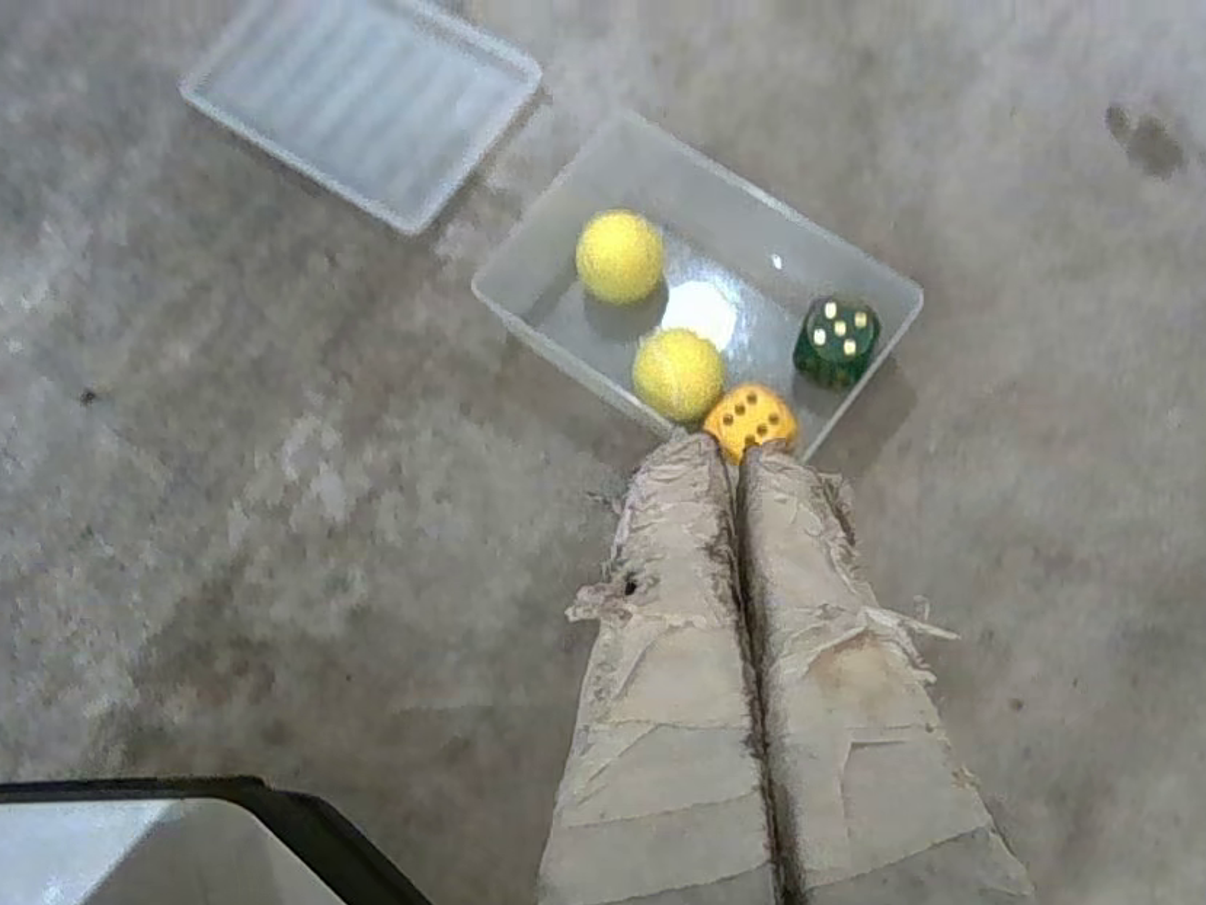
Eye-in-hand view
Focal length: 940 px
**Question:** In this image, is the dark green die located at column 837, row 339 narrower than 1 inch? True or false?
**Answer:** False

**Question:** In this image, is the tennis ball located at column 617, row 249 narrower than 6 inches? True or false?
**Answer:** True

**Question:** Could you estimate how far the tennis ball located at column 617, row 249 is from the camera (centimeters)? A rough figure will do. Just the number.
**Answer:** 67

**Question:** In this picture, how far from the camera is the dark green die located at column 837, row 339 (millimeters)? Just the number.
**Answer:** 639

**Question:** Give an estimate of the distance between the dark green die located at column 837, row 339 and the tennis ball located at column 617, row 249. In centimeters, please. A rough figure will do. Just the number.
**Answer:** 17

